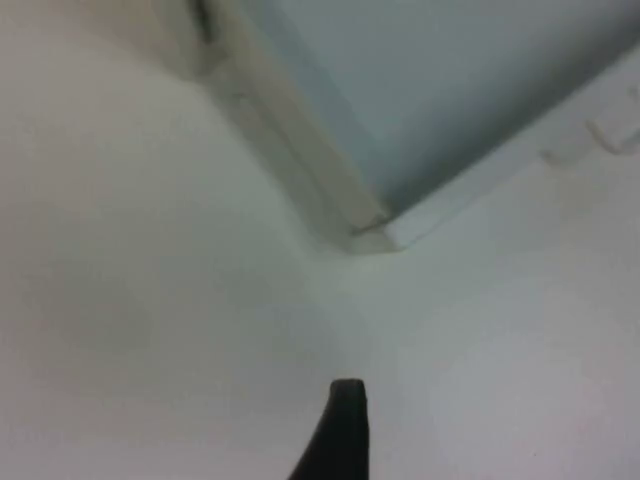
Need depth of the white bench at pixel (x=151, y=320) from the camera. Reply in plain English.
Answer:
Somewhere near 30.6 cm.
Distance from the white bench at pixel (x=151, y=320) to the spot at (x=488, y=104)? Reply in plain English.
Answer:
Looks like 20.8 cm.
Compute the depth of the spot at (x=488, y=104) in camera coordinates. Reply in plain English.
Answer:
It's roughly 32.9 cm from the lens.
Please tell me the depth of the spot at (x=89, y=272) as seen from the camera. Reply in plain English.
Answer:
Roughly 30.8 cm from the viewpoint.
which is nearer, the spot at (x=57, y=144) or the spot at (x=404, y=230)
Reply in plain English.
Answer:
The spot at (x=404, y=230) is closest.
